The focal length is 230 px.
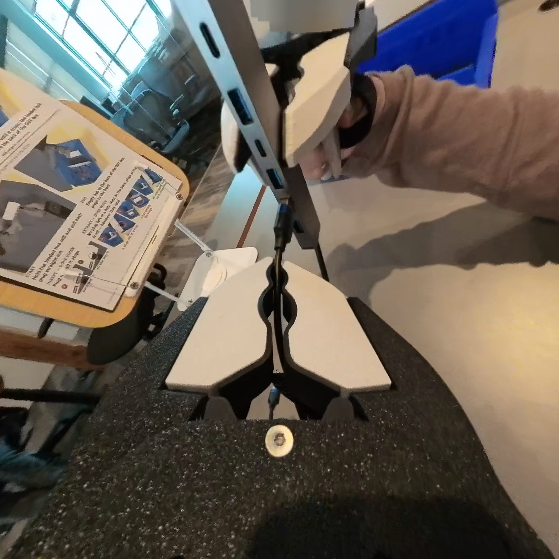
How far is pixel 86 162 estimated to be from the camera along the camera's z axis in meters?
0.38

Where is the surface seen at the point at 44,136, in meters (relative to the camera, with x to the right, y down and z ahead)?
(-0.358, -0.218, 0.358)

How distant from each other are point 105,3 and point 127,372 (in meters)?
5.85

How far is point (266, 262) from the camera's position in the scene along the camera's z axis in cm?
11.8

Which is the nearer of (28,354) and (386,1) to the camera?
(386,1)

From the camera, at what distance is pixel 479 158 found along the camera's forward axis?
207mm

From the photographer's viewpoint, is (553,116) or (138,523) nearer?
(138,523)

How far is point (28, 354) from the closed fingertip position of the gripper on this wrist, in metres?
2.55

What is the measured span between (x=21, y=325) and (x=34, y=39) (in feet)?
15.99

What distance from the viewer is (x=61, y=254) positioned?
343 mm

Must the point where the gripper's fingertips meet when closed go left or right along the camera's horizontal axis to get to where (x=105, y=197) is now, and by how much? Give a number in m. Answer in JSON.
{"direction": "left", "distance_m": 0.289}

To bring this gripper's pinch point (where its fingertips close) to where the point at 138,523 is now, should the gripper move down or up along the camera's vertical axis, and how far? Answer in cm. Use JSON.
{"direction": "down", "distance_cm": 5.0}

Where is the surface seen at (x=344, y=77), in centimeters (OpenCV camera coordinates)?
(3.1, -9.7, 11.2)

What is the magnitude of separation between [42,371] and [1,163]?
3787 millimetres

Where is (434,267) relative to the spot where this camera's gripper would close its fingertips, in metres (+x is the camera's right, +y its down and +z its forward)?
(0.196, -0.006, 0.152)

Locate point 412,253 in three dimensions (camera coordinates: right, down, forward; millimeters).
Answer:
(181, -35, 318)

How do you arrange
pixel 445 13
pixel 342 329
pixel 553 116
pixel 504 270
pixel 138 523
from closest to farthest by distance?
pixel 138 523, pixel 342 329, pixel 553 116, pixel 504 270, pixel 445 13

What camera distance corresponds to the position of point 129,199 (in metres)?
0.41

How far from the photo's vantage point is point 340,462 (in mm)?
45

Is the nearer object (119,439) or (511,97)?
(119,439)

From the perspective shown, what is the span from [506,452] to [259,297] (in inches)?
10.30

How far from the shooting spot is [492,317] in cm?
24.2

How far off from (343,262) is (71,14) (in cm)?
624.4

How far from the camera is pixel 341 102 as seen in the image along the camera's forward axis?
0.12 m

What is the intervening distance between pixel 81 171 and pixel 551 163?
577 mm

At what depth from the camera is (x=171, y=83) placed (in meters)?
3.12

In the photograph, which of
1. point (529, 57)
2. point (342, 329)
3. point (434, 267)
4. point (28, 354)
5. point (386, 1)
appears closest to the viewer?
point (342, 329)
